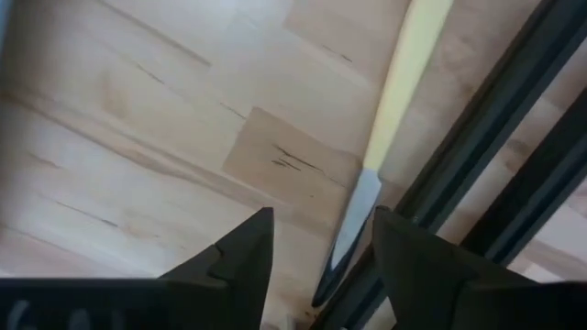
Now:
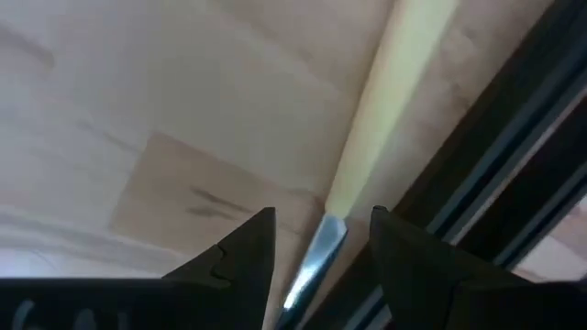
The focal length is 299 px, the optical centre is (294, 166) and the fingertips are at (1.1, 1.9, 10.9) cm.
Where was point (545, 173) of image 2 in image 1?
[545, 149]
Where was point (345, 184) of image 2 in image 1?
[374, 150]
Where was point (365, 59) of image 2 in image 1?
[387, 61]
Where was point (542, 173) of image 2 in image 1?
[543, 149]
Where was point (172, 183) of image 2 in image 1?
[263, 141]
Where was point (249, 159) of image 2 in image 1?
[311, 128]
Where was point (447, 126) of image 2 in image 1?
[457, 108]
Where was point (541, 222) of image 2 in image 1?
[546, 196]
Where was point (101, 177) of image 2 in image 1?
[222, 134]
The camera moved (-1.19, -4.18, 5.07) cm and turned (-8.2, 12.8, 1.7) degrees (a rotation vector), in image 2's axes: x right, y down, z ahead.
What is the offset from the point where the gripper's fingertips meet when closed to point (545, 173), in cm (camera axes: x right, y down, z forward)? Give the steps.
Match in image 1: (545, 149)
Lens distortion: small
Corrected for the turn = (545, 149) rotated by (8.2, -12.8, -1.7) degrees = (450, 105)
Parallax in x = 450 - 545 = -95 px
Pixels from centre = 450 - 294 = 156 px
Depth = (focal length * move right - pixels from centre * move ahead) / parallax = (299 * (-1.19) - 156 * 5.07) / (-95) = (-355.81 - 790.92) / (-95) = -1146.73 / (-95) = 12.1 cm
Right of the camera = (x - centre x) * depth / focal length = (545 - 294) * 12.1 / 299 = 10.2 cm
Down from the camera = (y - centre y) * depth / focal length = (173 - 166) * 12.1 / 299 = 0.3 cm
Offset = (right, down, depth) - fingertips = (10.2, 0.3, 12.1) - (1.1, 1.9, 10.9) = (9.1, -1.6, 1.2) cm
Would closing now pinch that exact spot? no
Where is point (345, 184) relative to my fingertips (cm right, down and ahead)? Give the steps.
Match in image 1: (374, 150)
Lens distortion: small
Corrected for the turn = (374, 150) rotated by (8.2, -12.8, -1.7) degrees = (305, 106)
Parallax in y = 106 - 184 = -78 px
Pixels from centre = 106 - 166 = -60 px
Depth = (focal length * move down - pixels from centre * move ahead) / parallax = (299 * (-4.18) - (-60) * 5.07) / (-78) = (-1249.82 - (-304.2)) / (-78) = -945.62 / (-78) = 12.1 cm
Right of the camera = (x - centre x) * depth / focal length = (345 - 294) * 12.1 / 299 = 2.1 cm
Down from the camera = (y - centre y) * depth / focal length = (184 - 166) * 12.1 / 299 = 0.7 cm
Offset = (right, down, depth) - fingertips = (2.1, 0.7, 12.1) - (1.1, 1.9, 10.9) = (1.0, -1.2, 1.2) cm
Would closing now pinch that exact spot? no
